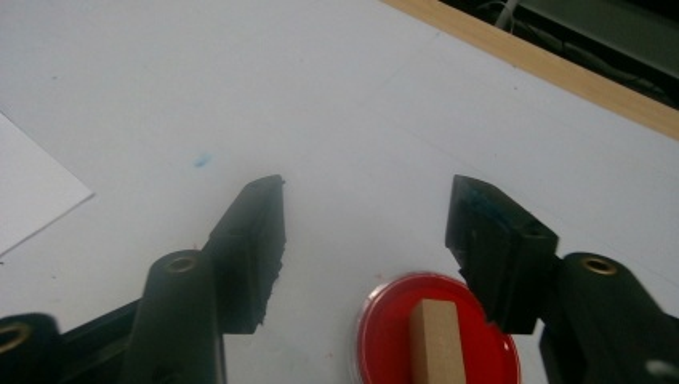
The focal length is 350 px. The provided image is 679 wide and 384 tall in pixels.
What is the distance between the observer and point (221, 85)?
0.866 ft

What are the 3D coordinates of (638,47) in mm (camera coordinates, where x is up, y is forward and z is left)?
(526, 1257, -1087)

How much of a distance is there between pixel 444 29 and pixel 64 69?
35.7cm

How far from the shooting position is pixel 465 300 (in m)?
0.177

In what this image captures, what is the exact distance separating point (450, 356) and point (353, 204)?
4.16 inches

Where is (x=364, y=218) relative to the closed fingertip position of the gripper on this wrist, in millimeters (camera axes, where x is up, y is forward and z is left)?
(-10, 101, -7)

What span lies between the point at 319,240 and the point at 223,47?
195 mm

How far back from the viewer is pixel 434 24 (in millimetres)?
388

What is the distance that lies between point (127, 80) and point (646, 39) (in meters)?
1.653

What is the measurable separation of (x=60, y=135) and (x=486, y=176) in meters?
0.283

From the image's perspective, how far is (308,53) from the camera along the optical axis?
30.1 centimetres

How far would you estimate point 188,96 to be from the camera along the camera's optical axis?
0.252m

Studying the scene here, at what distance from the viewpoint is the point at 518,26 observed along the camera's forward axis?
4.931ft

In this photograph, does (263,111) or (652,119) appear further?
(652,119)

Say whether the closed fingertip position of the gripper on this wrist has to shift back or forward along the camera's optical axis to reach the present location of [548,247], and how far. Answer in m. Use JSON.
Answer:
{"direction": "back", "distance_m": 0.041}

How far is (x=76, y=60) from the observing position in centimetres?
25.9

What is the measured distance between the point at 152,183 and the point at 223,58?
129 millimetres

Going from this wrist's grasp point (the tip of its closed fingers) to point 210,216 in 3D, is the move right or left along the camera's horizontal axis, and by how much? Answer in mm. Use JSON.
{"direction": "left", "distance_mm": 83}

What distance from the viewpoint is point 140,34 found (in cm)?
28.6

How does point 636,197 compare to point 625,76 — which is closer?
point 636,197

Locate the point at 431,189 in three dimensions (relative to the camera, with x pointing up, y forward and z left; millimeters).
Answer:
(1, 234, -62)

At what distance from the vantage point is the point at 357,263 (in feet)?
0.642

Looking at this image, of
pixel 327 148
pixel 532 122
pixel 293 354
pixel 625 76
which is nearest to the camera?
pixel 293 354

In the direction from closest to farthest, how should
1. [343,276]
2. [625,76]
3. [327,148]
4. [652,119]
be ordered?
[343,276] → [327,148] → [652,119] → [625,76]

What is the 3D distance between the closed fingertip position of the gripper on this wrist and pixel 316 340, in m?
0.089

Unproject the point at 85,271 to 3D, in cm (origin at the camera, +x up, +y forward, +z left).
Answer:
(-4.0, 17.3, 12.7)

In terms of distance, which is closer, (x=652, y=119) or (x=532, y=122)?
(x=532, y=122)
